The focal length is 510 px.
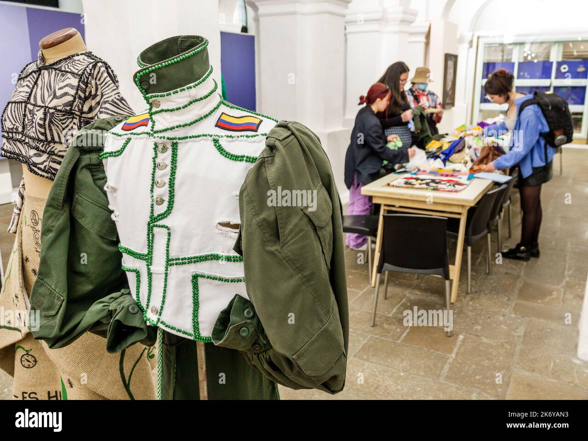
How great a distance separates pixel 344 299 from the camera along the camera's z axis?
1099 millimetres

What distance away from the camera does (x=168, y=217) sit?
1081 millimetres

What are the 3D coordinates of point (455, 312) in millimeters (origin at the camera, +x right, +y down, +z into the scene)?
(1102, 625, 3464)

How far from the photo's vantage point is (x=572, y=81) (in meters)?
12.0

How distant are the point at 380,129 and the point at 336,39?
1.93m

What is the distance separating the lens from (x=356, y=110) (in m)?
6.94

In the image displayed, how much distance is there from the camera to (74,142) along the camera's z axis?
118 cm

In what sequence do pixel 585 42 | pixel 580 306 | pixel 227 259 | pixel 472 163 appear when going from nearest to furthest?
1. pixel 227 259
2. pixel 580 306
3. pixel 472 163
4. pixel 585 42

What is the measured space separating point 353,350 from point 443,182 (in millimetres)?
1655

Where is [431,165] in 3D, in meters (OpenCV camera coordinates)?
(1.23, -0.49, 4.51)

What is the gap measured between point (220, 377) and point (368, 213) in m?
3.47

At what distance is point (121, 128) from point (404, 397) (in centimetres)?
197

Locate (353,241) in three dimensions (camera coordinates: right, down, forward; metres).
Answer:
(0.55, 0.19, 4.72)

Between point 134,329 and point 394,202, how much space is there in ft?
9.41

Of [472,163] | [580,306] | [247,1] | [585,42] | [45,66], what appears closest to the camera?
[45,66]

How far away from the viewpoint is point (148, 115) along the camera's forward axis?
114cm

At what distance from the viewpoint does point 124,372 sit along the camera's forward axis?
1.58m

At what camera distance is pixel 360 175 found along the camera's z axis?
4295 mm

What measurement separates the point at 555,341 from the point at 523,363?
1.30 ft

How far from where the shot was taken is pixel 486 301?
3.62 m
